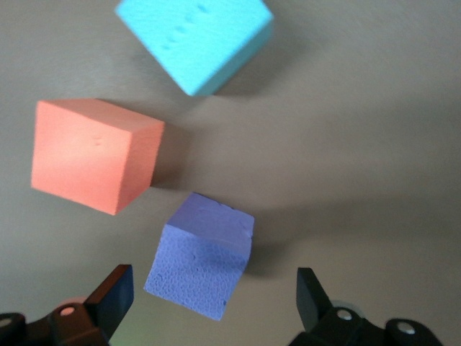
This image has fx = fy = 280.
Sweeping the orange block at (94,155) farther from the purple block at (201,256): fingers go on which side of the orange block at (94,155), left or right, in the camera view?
right
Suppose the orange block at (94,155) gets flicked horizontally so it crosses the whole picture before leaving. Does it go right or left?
right
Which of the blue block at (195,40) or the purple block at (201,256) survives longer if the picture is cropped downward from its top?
the purple block
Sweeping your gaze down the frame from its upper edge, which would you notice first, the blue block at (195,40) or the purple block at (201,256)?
the blue block
